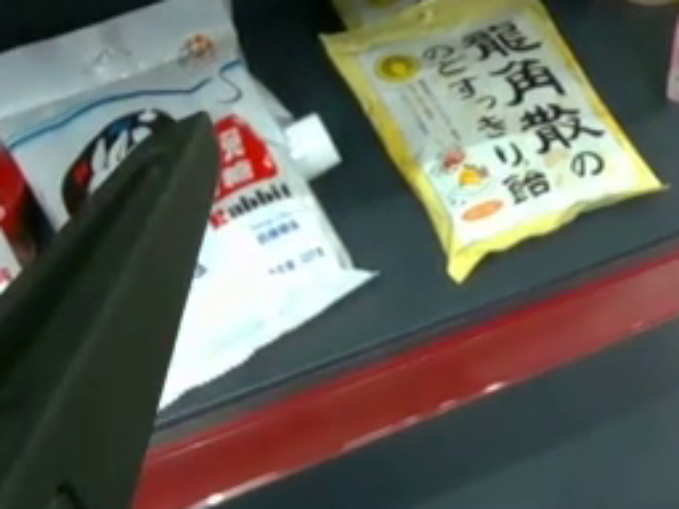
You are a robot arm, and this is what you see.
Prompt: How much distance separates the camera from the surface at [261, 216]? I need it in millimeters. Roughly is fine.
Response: 450

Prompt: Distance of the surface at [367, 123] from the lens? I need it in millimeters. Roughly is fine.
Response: 516

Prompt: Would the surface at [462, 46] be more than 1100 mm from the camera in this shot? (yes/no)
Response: no

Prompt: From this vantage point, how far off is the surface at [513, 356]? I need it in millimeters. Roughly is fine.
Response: 455

